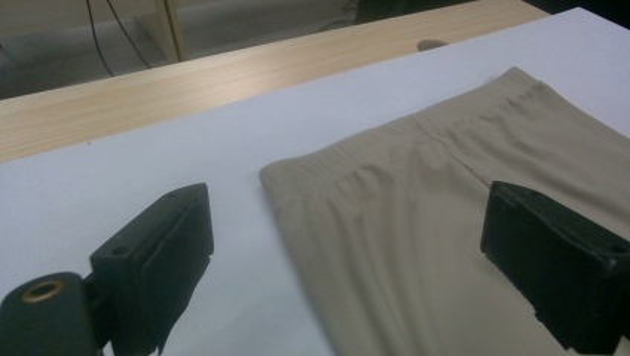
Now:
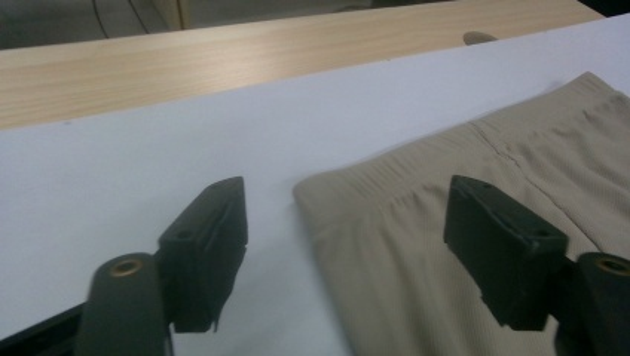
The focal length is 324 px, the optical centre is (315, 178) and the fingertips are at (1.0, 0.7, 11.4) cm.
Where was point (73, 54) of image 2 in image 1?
[89, 91]
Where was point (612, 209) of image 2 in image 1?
[526, 176]
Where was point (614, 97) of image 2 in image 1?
[536, 85]
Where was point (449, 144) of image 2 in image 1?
[387, 133]
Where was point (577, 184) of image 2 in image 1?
[495, 158]
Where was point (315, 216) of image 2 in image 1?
[274, 191]
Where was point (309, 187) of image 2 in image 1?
[270, 172]
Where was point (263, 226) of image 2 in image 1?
[238, 206]
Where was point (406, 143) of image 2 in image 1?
[352, 134]
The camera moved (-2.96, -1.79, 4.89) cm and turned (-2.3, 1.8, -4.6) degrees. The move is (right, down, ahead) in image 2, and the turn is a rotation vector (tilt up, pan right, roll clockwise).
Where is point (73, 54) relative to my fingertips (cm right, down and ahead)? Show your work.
In image 1: (89, 91)
Lens distortion: small
With the camera's turn undone = (89, 91) rotated by (2.3, -1.8, 4.6) degrees = (79, 56)
Shift in x = 79 - 73 = 6 px, too small to triangulate
Estimated depth ≈ 22.1 cm
Right of the camera ≈ -16.7 cm
Down from the camera ≈ -8.6 cm
From the fingertips = (right, down, depth) - fingertips = (-16.7, -8.6, 22.1) - (1.0, 0.7, 11.4) = (-17.7, -9.3, 10.7) cm
Between the fingers? no
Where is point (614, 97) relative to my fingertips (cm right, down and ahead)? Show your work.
In image 1: (536, 85)
Lens distortion: small
With the camera's turn undone = (536, 85) rotated by (2.3, -1.8, 4.6) degrees = (531, 90)
Shift in x = 531 - 614 = -83 px
Pixels from centre = 531 - 315 = 216 px
Depth = (focal length × move right - pixels from centre × move ahead) / shift = (324 × (-2.96) - 216 × 4.89) / (-83) = (-959.04 - 1056.24) / (-83) = -2015.28 / (-83) = 24.3 cm
Right of the camera ≈ 22.7 cm
Down from the camera ≈ -6.2 cm
From the fingertips = (right, down, depth) - fingertips = (22.7, -6.2, 24.3) - (1.0, 0.7, 11.4) = (21.7, -6.9, 12.9) cm
Between the fingers? no
